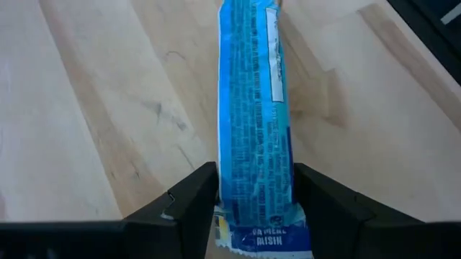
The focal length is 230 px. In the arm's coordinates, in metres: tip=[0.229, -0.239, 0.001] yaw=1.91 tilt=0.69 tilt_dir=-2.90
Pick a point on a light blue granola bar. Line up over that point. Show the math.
Light blue granola bar: at (251, 108)
Going straight down, the gripper lands at: (254, 172)
Gap right in the image ~ -0.005 m
Gap up in the image ~ 0.022 m
Image right, in the arm's axes = (cos(yaw), sin(yaw)) = (cos(1.91), sin(1.91)) = (-0.333, 0.943)
Image up, in the arm's axes = (-sin(yaw), cos(yaw)) = (-0.943, -0.333)
Move = gap right * image right + gap up * image up = -0.005 * (-0.333, 0.943) + 0.022 * (-0.943, -0.333) = (-0.019, -0.012) m
Goal = tip + move = (0.229, -0.239) + (-0.019, -0.012) = (0.210, -0.251) m
Distance to move = sqrt((-0.019)**2 + (-0.012)**2) = 0.022 m
Lined up before the move (within 0.02 m)? 0.022 >= 0.02, so no
